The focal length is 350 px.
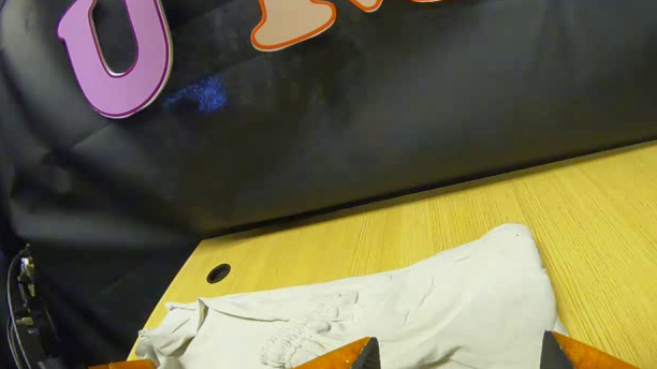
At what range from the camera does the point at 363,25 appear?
16.97 inches

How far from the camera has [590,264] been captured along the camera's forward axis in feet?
0.996

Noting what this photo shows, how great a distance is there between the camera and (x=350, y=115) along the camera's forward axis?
51.5cm

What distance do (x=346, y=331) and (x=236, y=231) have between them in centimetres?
42.9

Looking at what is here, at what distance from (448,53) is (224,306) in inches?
21.97

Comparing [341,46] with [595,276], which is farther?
[341,46]

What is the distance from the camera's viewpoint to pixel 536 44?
0.393 meters

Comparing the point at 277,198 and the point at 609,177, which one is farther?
the point at 277,198

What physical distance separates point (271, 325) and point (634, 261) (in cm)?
49.6

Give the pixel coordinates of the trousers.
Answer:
(431,318)

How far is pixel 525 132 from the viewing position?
47.6 cm

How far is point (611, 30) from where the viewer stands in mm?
340

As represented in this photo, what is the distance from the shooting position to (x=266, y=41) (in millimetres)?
460

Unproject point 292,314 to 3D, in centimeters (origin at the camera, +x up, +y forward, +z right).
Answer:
(-20.6, 46.3, -6.4)

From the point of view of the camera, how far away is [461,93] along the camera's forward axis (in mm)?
464

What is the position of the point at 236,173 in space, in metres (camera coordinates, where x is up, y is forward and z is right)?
(0.023, 0.602, -0.167)

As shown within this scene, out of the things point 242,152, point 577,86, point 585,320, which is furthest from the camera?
point 242,152

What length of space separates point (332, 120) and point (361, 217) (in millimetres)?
205
